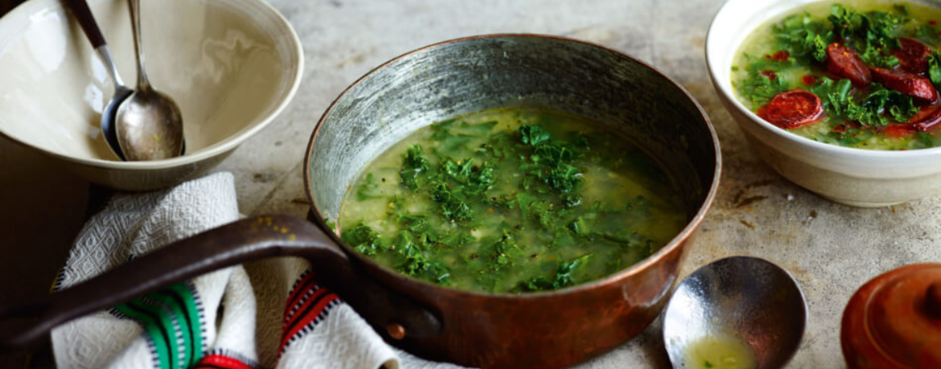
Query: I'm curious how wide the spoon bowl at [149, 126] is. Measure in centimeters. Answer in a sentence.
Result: A gripper closing on the spoon bowl at [149, 126] needs an opening of about 4.3 centimeters.
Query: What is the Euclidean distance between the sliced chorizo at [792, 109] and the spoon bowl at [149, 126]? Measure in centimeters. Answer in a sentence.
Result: Between the sliced chorizo at [792, 109] and the spoon bowl at [149, 126], the distance is 37.4 centimeters.
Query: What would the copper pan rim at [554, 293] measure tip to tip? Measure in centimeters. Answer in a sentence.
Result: In real life, the copper pan rim at [554, 293] is about 19.3 centimeters long.
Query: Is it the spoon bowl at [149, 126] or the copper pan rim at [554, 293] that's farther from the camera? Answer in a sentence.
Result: Of the spoon bowl at [149, 126] and the copper pan rim at [554, 293], the one with the larger depth is the spoon bowl.
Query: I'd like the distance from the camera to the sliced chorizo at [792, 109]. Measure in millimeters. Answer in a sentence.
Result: Measured from the camera, the sliced chorizo at [792, 109] is 689 millimeters away.
